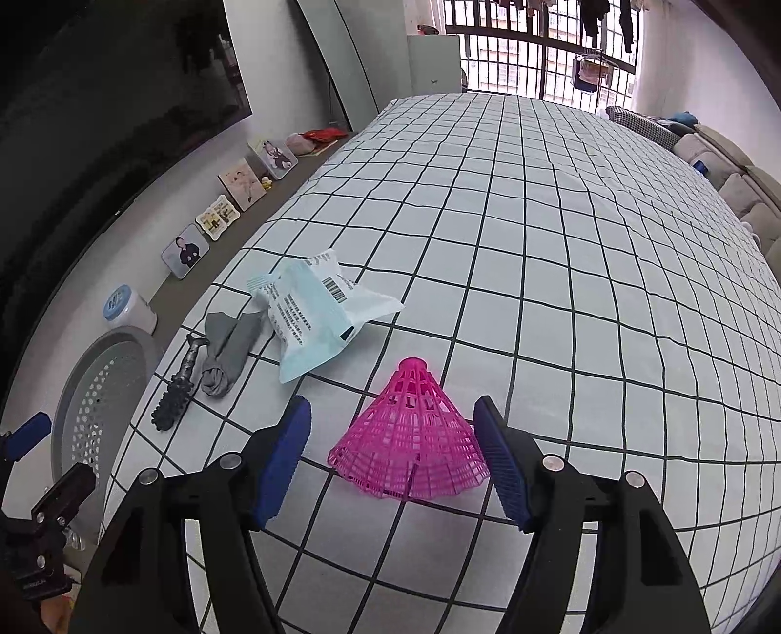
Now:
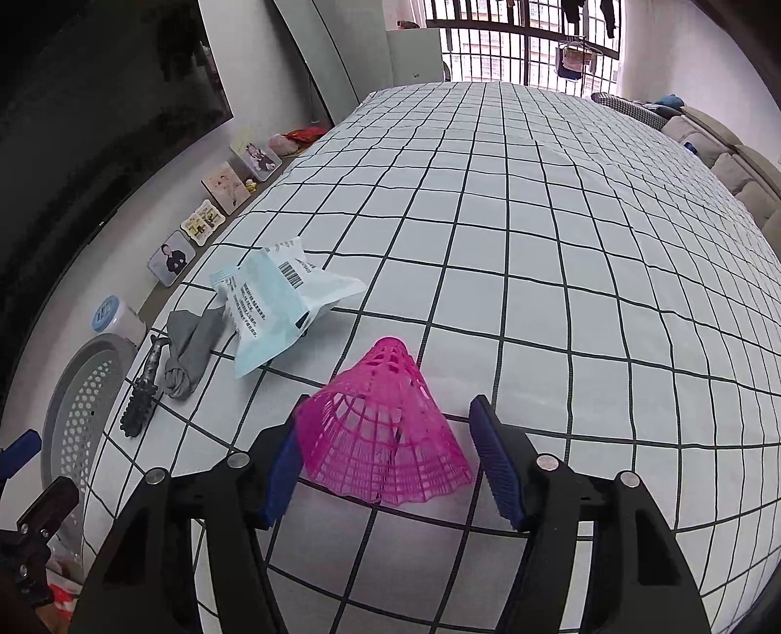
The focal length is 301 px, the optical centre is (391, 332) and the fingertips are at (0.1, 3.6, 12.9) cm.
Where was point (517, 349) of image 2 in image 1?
[528, 367]
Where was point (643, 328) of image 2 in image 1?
[639, 352]
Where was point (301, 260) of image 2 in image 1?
[341, 275]
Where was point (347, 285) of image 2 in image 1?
[383, 302]
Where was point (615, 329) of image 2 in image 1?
[614, 352]
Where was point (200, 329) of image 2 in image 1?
[238, 332]
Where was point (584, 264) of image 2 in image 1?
[591, 290]
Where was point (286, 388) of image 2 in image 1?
[324, 393]
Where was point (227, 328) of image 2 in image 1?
[263, 332]
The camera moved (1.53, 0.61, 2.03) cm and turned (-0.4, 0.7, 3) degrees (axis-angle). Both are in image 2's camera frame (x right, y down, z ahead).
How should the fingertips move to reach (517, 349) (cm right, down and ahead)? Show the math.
In image 1: (528, 367)
Lens distortion: small
Without the rotation = (528, 367) rotated by (0.4, -0.7, -3) degrees = (525, 358)
Disparity in y = 358 - 349 = 9 px, too small to triangulate
Depth: about 14.3 cm
Right of the camera: about 6.4 cm
Down from the camera: about 0.9 cm
From the fingertips = (right, down, depth) - fingertips = (6.4, 0.9, 14.3) - (0.1, 3.6, 12.9) = (6.3, -2.7, 1.4) cm
Is that point where the fingertips would close? no
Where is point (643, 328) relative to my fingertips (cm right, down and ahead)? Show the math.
In image 1: (639, 352)
Lens distortion: too large to triangulate
Depth: about 13.6 cm
Right of the camera: about 15.4 cm
Down from the camera: about -0.2 cm
From the fingertips = (right, down, depth) - fingertips = (15.4, -0.2, 13.6) - (0.1, 3.6, 12.9) = (15.3, -3.8, 0.7) cm
Is that point where the fingertips would close? no
